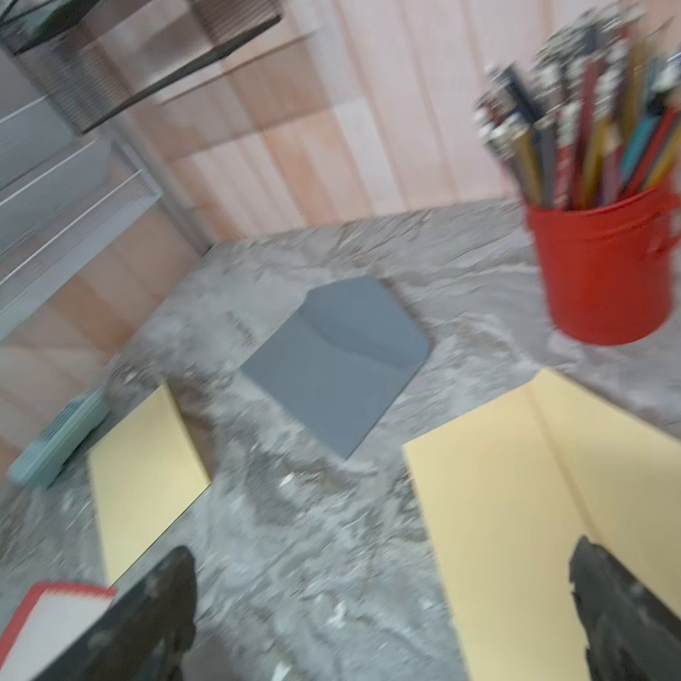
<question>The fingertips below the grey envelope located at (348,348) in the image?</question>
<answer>Yes</answer>
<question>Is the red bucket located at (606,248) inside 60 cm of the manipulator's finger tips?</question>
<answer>Yes</answer>
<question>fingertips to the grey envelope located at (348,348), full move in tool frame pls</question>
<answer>4.9 cm left, 13.7 cm down, 34.4 cm forward</answer>
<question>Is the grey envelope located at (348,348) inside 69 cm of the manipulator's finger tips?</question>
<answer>Yes</answer>
